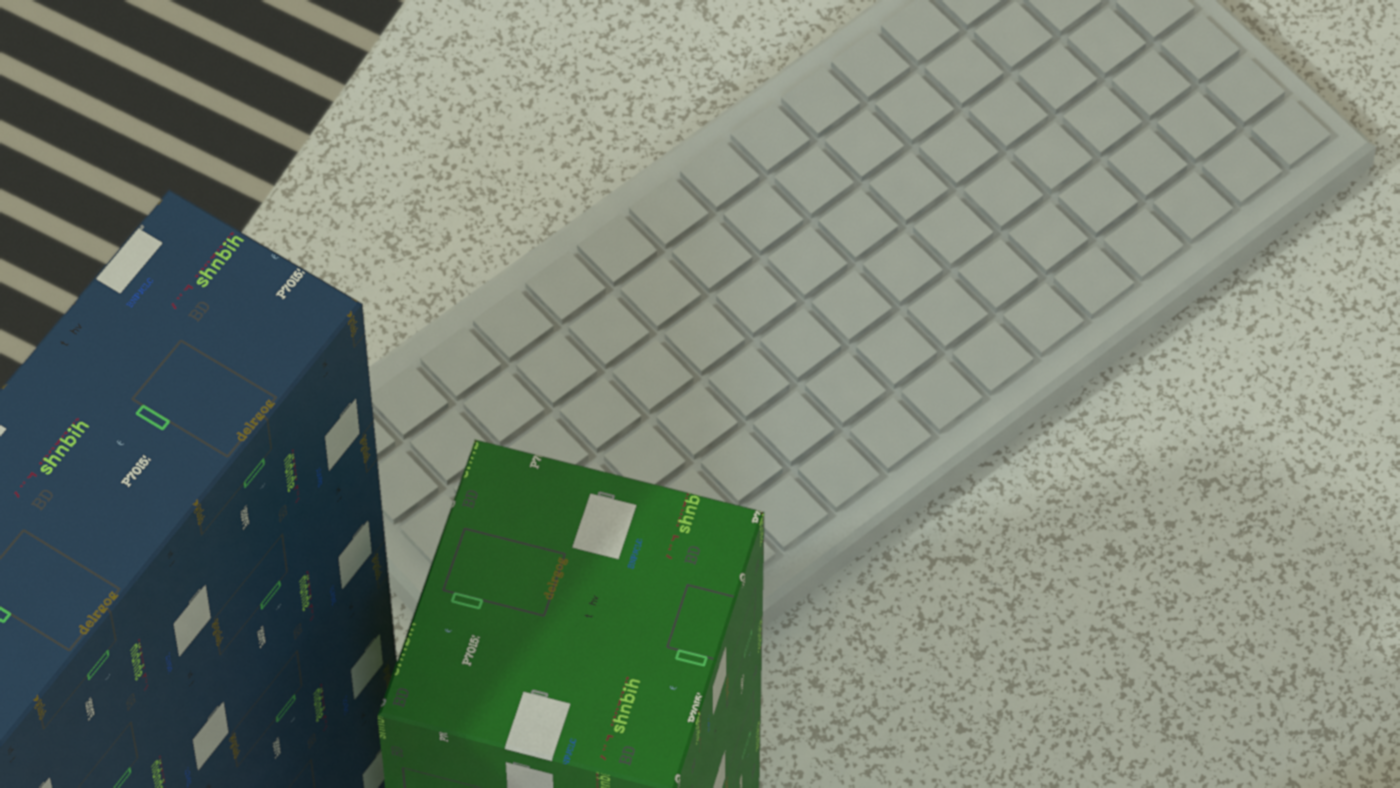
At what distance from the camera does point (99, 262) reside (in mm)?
2680

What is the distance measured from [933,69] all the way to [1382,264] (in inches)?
5.50

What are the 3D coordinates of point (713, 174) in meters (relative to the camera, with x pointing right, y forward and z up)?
(0.004, 1.692, 0.062)

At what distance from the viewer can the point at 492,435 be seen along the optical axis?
165.1 cm

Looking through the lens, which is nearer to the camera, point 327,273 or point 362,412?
point 362,412

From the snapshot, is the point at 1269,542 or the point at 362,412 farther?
the point at 1269,542

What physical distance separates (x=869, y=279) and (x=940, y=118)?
0.183 ft

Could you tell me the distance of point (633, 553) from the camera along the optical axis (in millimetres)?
1417

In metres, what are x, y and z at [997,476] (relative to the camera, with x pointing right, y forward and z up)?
(0.083, 1.663, -0.023)

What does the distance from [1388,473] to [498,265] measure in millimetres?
258

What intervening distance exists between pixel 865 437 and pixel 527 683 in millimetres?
270

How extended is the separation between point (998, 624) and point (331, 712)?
0.238 m

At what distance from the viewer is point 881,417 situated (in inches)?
65.06

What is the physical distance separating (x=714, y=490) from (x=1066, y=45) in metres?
0.178

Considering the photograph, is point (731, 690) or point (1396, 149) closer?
point (731, 690)

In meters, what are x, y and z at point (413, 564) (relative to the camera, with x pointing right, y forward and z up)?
(-0.078, 1.633, -0.047)

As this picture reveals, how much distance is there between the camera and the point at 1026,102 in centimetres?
170.4

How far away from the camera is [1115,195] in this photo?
5.539 feet

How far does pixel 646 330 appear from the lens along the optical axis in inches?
65.61

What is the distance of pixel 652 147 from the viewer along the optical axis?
1717mm

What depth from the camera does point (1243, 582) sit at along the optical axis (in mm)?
1646
